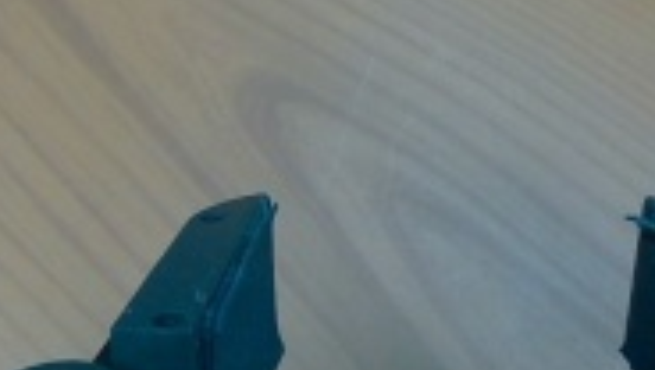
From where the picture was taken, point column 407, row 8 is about 18.0cm away.
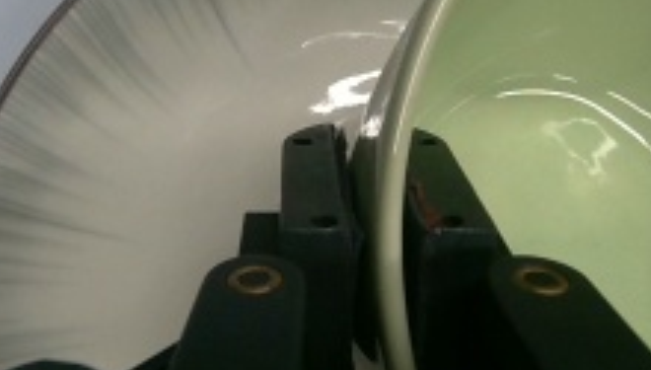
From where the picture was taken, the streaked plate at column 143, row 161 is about 13.0cm away.
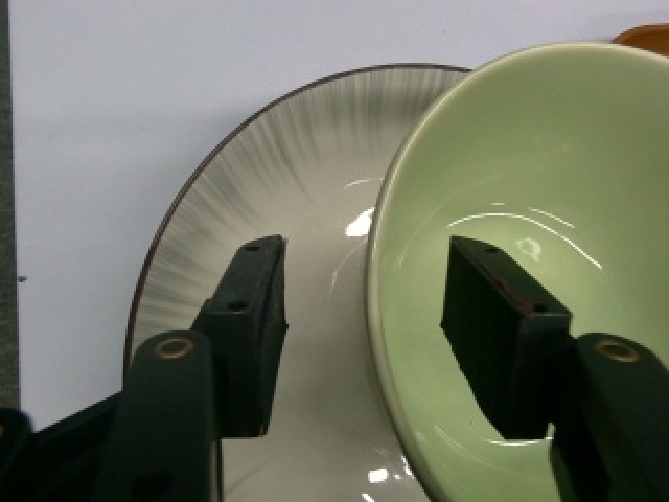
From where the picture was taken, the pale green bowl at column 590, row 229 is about 15.0cm away.
